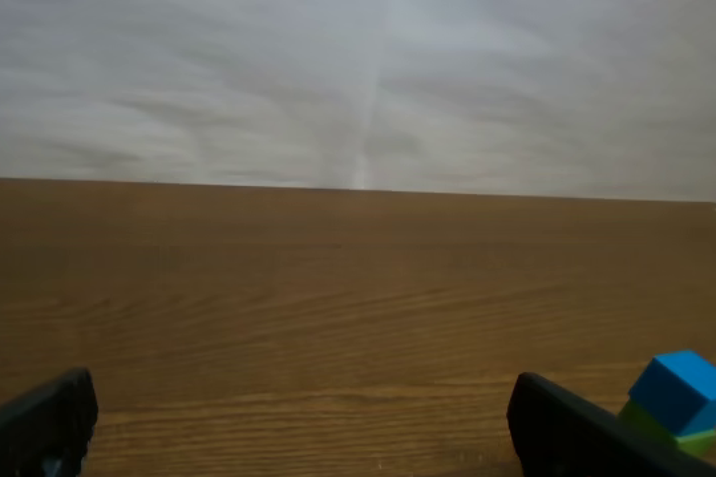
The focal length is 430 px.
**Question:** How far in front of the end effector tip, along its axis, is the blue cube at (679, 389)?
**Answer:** 3.6 inches.

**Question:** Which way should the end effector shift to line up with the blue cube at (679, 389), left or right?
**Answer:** Right.

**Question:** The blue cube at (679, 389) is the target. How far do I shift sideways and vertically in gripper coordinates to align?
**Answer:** Right 7.4 inches / down 3.4 inches.

